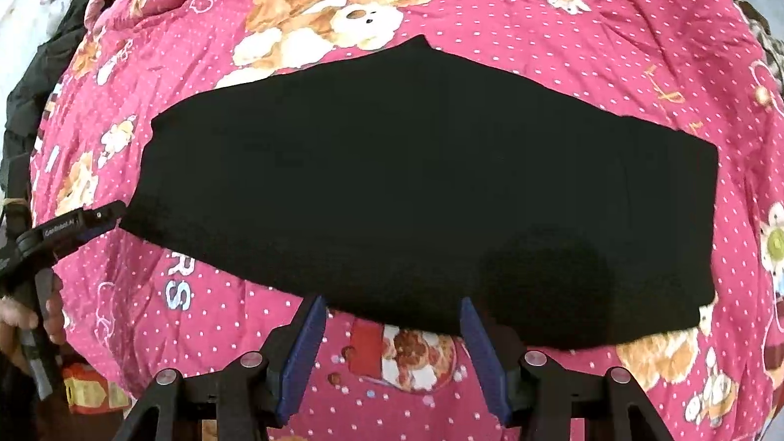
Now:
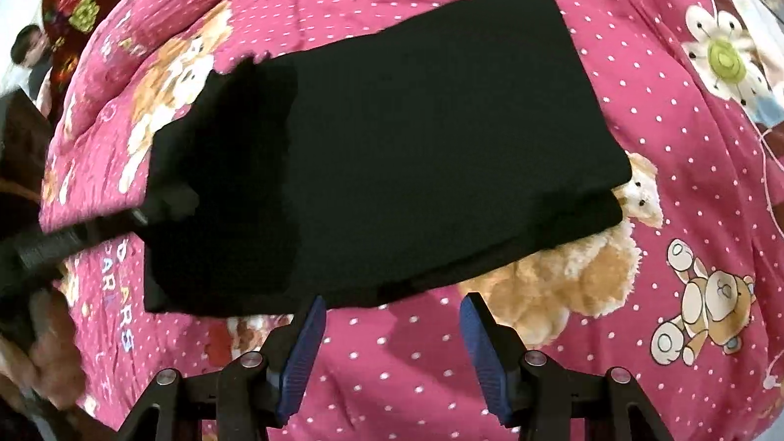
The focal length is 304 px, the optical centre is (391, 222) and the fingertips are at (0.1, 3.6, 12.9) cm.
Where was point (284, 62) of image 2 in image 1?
[509, 78]
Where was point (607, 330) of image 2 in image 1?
[674, 392]
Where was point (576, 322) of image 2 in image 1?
[660, 383]
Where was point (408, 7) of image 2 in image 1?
[621, 97]
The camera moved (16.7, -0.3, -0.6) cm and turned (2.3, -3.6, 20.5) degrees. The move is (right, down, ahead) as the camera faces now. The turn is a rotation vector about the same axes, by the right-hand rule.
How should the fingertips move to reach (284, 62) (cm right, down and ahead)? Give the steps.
In image 1: (509, 78)
Lens distortion: too large to triangulate
Depth: about 21.8 cm
Right of the camera: about -8.9 cm
Down from the camera: about -13.4 cm
Offset = (right, down, depth) - fingertips = (-8.9, -13.4, 21.8) - (0.1, 3.6, 12.9) = (-9.0, -17.0, 8.9) cm
Would the fingertips close on that exact spot? no
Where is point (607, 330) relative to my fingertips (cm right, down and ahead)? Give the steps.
In image 1: (674, 392)
Lens distortion: too large to triangulate
Depth: about 12.3 cm
Right of the camera: about 11.4 cm
Down from the camera: about 5.7 cm
Offset = (right, down, depth) - fingertips = (11.4, 5.7, 12.3) - (0.1, 3.6, 12.9) = (11.3, 2.1, -0.6) cm
Would the fingertips close on that exact spot? no
